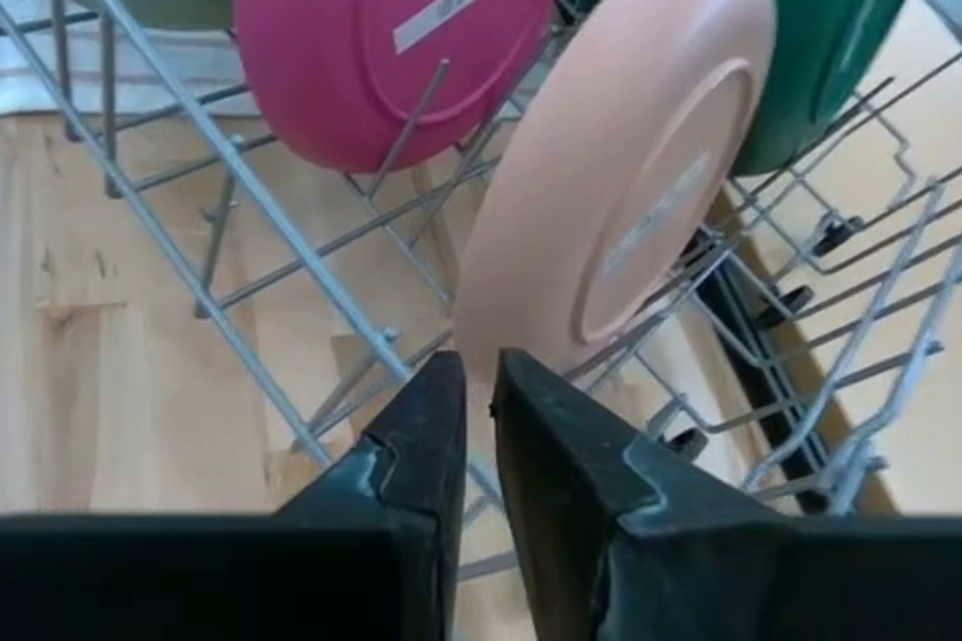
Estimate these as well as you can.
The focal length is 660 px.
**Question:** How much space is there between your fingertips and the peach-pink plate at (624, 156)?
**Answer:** 0.115 m.

